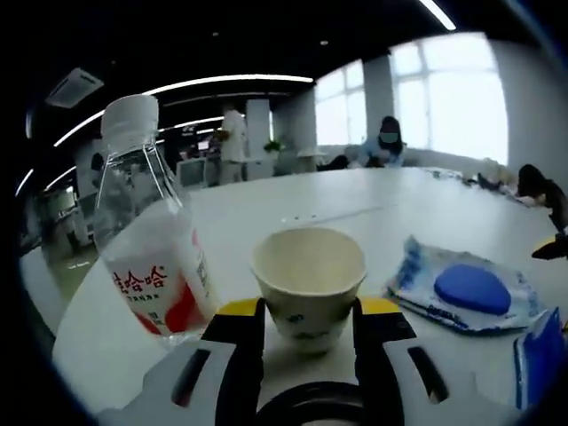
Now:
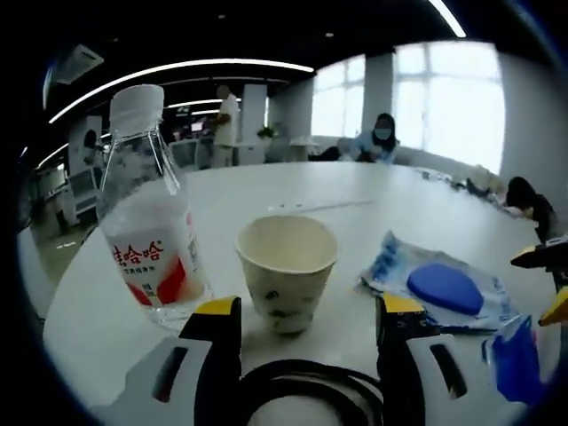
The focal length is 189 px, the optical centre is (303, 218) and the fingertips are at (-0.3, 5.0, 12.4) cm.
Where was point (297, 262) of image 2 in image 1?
[320, 277]
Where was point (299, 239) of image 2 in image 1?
[320, 252]
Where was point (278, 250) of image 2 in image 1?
[298, 266]
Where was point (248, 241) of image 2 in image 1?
[264, 259]
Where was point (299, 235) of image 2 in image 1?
[320, 248]
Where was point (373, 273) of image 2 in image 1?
[399, 282]
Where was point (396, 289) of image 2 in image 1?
[424, 296]
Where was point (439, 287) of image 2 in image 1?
[466, 288]
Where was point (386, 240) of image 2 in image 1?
[408, 245]
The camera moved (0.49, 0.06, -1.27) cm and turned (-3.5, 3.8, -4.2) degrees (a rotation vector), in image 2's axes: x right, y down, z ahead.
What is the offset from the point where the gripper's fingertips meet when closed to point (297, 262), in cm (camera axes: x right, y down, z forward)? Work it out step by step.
Same point in image 1: (320, 277)
Lens distortion: small
With the camera's turn undone = (320, 277) rotated by (3.5, -3.8, 4.2) degrees = (303, 265)
Shift in x = 303 - 297 = 6 px, too small to triangulate
Depth by eye ≈ 14.7 cm
Right of the camera = (x - centre x) * depth / focal length = (297 - 303) * 14.7 / 189 = -0.5 cm
Down from the camera = (y - centre y) * depth / focal length = (262 - 218) * 14.7 / 189 = 3.4 cm
From the fingertips = (right, down, depth) - fingertips = (-0.5, 3.4, 14.7) - (-0.3, 5.0, 12.4) = (-0.2, -1.6, 2.3) cm
Between the fingers? no
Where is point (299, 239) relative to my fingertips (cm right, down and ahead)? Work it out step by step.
Same point in image 1: (320, 252)
Lens distortion: small
With the camera's turn undone = (320, 252) rotated by (3.5, -3.8, 4.2) degrees = (305, 241)
Shift in x = 305 - 299 = 6 px, too small to triangulate
Depth by eye ≈ 14.6 cm
Right of the camera = (x - centre x) * depth / focal length = (299 - 303) * 14.6 / 189 = -0.3 cm
Down from the camera = (y - centre y) * depth / focal length = (239 - 218) * 14.6 / 189 = 1.6 cm
From the fingertips = (right, down, depth) - fingertips = (-0.3, 1.6, 14.6) - (-0.3, 5.0, 12.4) = (0.0, -3.4, 2.2) cm
Between the fingers? no
